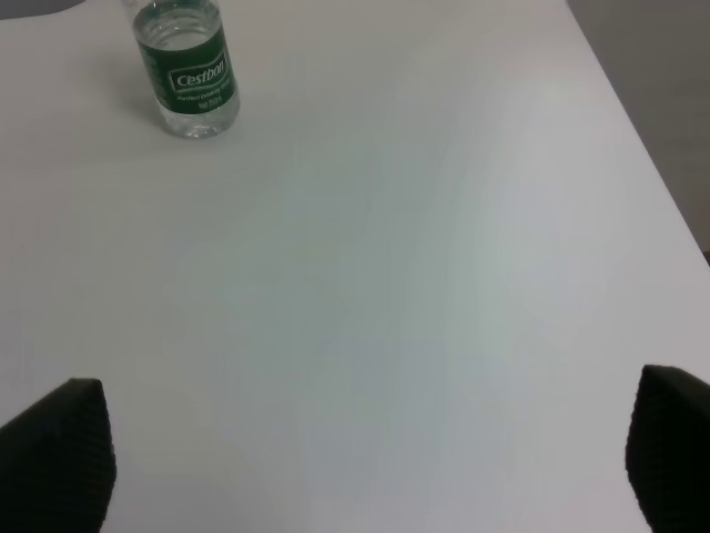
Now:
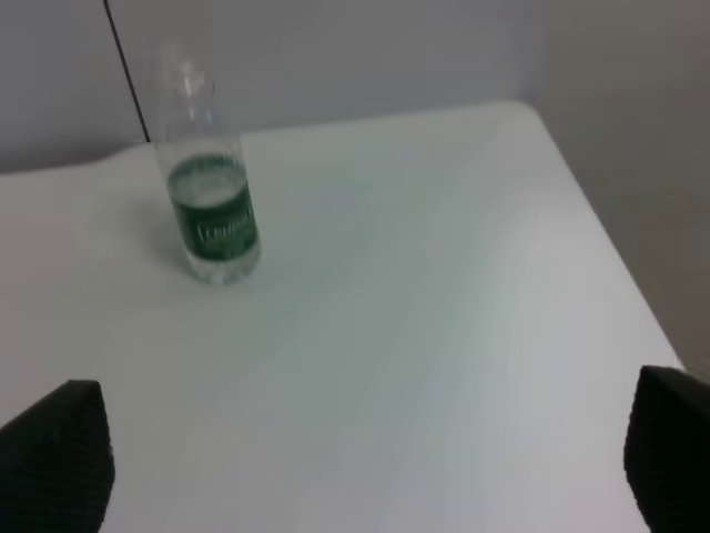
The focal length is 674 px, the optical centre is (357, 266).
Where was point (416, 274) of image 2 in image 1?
[407, 133]
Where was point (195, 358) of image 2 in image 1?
[171, 217]
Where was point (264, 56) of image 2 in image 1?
out of view
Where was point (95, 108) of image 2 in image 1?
out of view
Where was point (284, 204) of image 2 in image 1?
[266, 55]
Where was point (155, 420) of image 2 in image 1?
[131, 279]
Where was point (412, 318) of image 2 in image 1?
[401, 179]
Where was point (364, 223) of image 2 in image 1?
[353, 77]
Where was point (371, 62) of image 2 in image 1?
out of view
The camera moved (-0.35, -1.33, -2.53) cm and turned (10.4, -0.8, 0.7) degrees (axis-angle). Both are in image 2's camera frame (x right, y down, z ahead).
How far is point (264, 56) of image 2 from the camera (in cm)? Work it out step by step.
Match in image 1: out of view, so can't triangulate
Estimated depth ≈ 67.6 cm
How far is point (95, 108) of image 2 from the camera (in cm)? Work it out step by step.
Match in image 1: out of view, so can't triangulate
Estimated depth ≈ 68.5 cm
